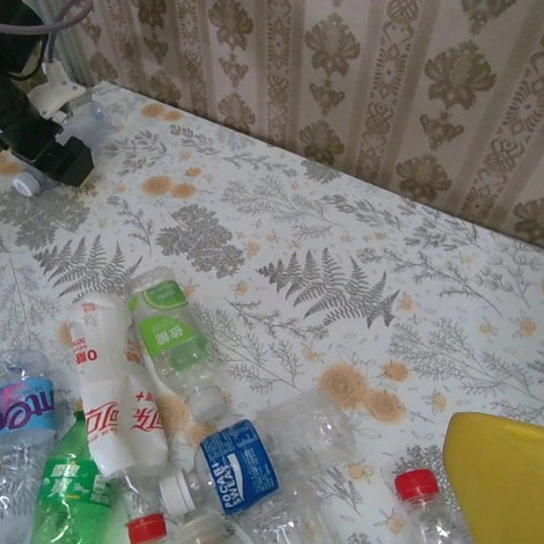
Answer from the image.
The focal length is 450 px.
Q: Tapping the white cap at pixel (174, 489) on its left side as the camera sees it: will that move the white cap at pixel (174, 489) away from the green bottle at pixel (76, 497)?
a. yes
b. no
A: a
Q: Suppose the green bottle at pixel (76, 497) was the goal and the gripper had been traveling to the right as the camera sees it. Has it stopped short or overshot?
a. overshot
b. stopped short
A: a
